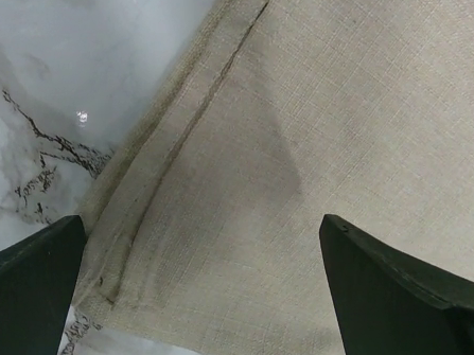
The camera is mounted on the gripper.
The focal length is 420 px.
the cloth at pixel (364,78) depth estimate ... 0.152 m
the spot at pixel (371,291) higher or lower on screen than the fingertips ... lower
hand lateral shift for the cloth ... right: 0.060 m
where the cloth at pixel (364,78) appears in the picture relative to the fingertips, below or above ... above
